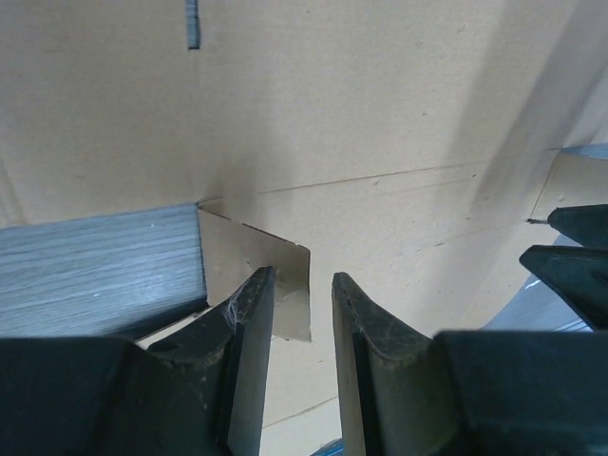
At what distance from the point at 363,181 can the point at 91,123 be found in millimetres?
125

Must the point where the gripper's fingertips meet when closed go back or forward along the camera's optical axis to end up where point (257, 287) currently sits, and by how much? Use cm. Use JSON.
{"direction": "back", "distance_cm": 3.1}

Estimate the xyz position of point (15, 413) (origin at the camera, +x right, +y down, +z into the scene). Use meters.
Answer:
(-0.024, 0.015, 0.031)

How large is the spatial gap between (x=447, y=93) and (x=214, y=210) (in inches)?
5.01

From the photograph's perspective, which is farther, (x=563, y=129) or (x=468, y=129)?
(x=563, y=129)

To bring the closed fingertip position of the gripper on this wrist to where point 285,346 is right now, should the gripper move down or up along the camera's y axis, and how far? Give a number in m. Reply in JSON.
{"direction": "down", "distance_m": 0.063}

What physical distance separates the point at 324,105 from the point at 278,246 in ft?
0.208

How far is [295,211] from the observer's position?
0.610 ft

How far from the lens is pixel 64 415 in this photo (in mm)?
30

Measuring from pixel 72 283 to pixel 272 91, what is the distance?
0.114m

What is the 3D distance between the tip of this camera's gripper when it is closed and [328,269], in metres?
0.078

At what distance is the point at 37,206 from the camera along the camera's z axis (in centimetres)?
13.0

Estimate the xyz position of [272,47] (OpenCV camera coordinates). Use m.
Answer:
(-0.012, -0.066, 0.133)

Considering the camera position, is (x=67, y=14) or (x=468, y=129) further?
(x=468, y=129)

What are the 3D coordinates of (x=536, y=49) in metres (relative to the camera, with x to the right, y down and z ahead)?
(0.122, -0.094, 0.193)

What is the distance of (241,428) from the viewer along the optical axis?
75mm

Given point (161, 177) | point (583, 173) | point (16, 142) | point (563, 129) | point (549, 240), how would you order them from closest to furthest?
point (16, 142) → point (161, 177) → point (563, 129) → point (583, 173) → point (549, 240)

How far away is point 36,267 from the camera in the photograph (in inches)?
5.64

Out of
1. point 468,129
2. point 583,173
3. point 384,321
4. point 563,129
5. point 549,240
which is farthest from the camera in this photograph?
point 549,240

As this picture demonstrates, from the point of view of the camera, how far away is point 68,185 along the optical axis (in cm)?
13.1

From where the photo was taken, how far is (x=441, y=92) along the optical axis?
0.181m

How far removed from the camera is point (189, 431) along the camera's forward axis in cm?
5.3

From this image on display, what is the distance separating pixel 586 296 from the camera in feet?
0.661

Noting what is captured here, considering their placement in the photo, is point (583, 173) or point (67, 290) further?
point (583, 173)

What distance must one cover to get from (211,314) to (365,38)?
0.120m

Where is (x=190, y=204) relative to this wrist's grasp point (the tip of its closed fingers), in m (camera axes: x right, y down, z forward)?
(-0.046, -0.028, 0.008)

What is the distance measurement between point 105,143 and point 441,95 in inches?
5.96
